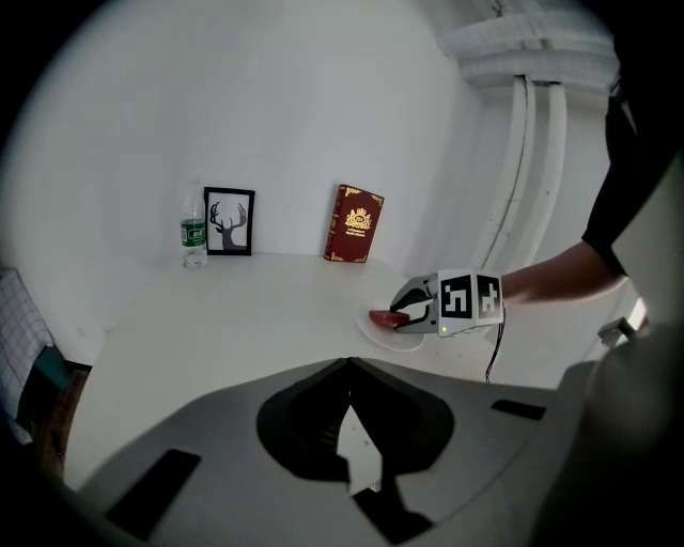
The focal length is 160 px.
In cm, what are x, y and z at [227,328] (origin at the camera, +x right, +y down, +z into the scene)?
(-18.7, 8.8, 22.2)

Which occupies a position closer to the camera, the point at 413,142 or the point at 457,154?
the point at 413,142

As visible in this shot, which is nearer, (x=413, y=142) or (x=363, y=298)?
(x=363, y=298)

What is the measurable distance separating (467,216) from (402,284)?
67.6 cm

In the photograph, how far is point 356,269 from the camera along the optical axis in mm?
581

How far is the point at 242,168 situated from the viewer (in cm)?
37.7

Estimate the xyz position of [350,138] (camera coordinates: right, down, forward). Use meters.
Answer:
(0.024, -0.461, 0.452)

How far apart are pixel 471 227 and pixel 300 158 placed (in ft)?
3.07

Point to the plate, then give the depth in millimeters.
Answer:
(374, 329), 304 millimeters

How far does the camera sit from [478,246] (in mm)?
624

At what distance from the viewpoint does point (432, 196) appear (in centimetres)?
70.9

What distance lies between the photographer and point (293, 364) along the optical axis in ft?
0.67

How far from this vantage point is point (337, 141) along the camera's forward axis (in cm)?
44.4

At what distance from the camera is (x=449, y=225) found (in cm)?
87.1

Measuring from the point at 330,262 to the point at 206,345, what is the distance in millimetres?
457

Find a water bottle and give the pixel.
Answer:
[192, 231]

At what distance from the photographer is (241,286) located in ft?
1.07

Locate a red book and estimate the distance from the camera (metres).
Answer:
(354, 224), 0.571 metres

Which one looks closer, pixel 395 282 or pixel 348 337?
pixel 348 337

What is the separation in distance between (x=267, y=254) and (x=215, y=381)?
43.3 cm
